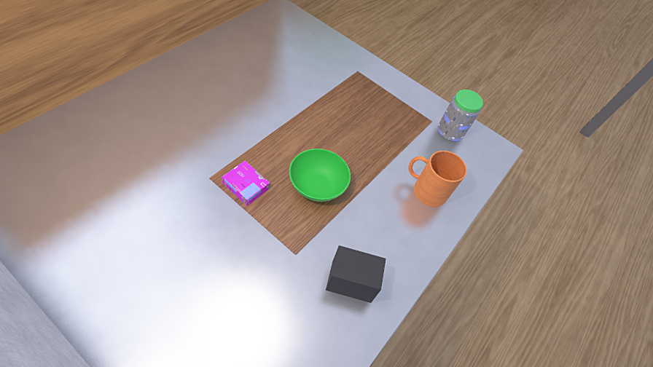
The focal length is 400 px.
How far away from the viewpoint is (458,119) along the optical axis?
106.0cm

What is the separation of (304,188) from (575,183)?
200.1 cm

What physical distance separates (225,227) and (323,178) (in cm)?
26.3

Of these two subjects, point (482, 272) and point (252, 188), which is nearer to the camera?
point (252, 188)

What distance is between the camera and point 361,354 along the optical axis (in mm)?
775

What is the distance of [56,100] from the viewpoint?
988mm

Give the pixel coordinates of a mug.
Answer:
(433, 184)

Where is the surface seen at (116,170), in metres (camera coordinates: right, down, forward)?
(-0.483, -0.029, 0.923)

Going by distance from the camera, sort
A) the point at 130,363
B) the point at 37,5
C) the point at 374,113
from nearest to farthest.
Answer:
1. the point at 130,363
2. the point at 37,5
3. the point at 374,113

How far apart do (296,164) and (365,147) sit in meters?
0.210

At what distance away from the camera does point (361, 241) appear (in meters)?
0.913

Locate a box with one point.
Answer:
(245, 183)

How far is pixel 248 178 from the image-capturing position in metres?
0.927

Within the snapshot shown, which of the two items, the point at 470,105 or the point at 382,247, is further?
the point at 470,105

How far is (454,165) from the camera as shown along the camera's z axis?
97.0cm

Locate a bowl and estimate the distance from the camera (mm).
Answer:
(319, 175), 991 mm

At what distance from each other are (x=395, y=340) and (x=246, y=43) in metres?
1.280

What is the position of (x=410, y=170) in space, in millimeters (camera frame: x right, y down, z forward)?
(209, -34, 996)

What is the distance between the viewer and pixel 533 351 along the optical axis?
5.637 feet

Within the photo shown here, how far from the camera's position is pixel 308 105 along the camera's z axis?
112.8cm
